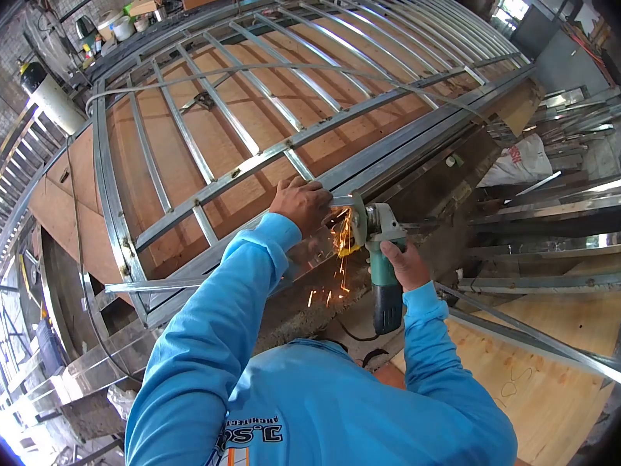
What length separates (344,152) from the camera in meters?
0.608

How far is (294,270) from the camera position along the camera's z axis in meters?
0.617

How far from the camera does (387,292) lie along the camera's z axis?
429 millimetres

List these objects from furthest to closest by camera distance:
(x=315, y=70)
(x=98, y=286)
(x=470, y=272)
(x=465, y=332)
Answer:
(x=470, y=272), (x=465, y=332), (x=315, y=70), (x=98, y=286)

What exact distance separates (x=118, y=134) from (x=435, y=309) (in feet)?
3.395

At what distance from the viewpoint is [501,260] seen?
3.697 ft

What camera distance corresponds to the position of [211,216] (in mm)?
549

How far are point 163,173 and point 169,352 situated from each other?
1.745ft

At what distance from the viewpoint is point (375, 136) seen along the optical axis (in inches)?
25.03

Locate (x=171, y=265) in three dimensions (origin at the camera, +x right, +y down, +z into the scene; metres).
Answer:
(-0.338, 0.082, 0.512)

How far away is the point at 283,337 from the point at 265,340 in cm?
4.6

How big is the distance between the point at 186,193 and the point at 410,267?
54.2 centimetres

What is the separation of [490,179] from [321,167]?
1.475 meters

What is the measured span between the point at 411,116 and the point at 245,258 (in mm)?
679

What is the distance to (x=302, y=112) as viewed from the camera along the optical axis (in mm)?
638

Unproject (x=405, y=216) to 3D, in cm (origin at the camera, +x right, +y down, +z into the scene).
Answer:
(27.5, -4.6, 65.7)

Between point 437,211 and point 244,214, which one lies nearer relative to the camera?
point 244,214

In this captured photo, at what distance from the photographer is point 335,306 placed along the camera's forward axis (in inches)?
23.06

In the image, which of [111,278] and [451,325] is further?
[451,325]

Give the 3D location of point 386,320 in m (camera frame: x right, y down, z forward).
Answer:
(0.150, 0.173, 0.434)

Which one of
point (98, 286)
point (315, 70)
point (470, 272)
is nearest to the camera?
point (98, 286)

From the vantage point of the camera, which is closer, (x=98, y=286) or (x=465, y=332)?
(x=98, y=286)

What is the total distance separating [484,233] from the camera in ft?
4.361
